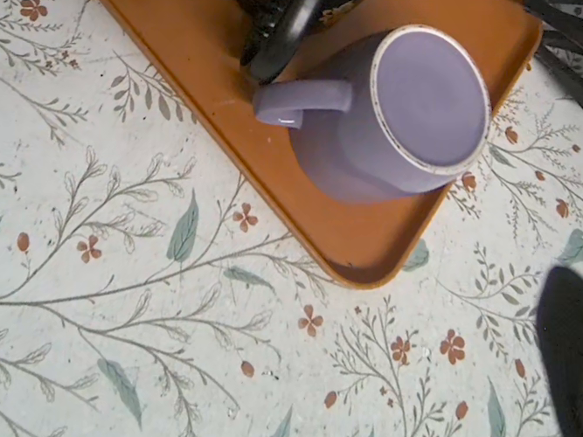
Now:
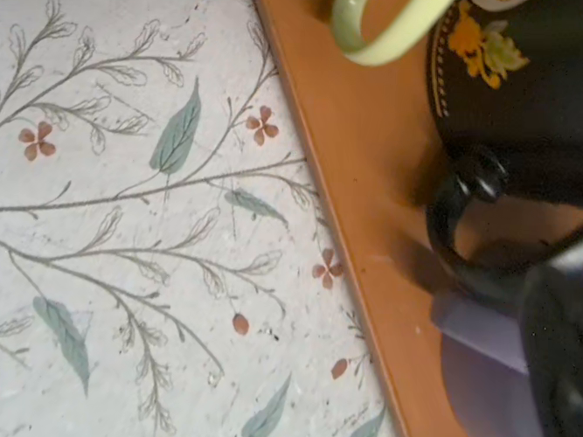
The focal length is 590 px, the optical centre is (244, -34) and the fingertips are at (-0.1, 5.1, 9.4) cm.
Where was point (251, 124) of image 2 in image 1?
[236, 217]
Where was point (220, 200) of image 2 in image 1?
[221, 276]
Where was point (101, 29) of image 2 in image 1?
[124, 165]
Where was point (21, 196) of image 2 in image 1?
[82, 288]
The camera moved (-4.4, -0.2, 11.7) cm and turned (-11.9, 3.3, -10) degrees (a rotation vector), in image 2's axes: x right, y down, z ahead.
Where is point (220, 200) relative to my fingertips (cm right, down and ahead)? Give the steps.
Match in image 1: (221, 276)
Lens distortion: small, but non-square pixels can throw off triangulation
Depth by eye ~ 22.8 cm
Right of the camera ~ -0.9 cm
Down from the camera ~ 8.5 cm
From the fingertips = (right, down, depth) - fingertips = (-0.9, 8.5, 22.8) - (-0.1, 5.1, 9.4) = (-0.8, 3.4, 13.4) cm
Would closing now pinch that exact spot? no
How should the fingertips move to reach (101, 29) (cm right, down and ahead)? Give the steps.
Match in image 1: (124, 165)
Lens distortion: small
Without the rotation = (124, 165) rotated by (11.9, -3.3, 10) degrees = (73, 12)
Disparity in x = 73 - 101 = -28 px
Pixels from centre = 73 - 244 = -171 px
Depth = (focal length * move right - pixels from centre * move ahead) / disparity = (590 * (-4.4) - (-171) * 11.7) / (-28) = (-2596 - (-2000.7)) / (-28) = -595.3 / (-28) = 21.3 cm
Right of the camera ~ -5.2 cm
Down from the camera ~ 2.1 cm
From the fingertips = (right, down, depth) - fingertips = (-5.2, 2.1, 21.3) - (-0.1, 5.1, 9.4) = (-5.1, -3.0, 11.9) cm
Would closing now pinch that exact spot? no
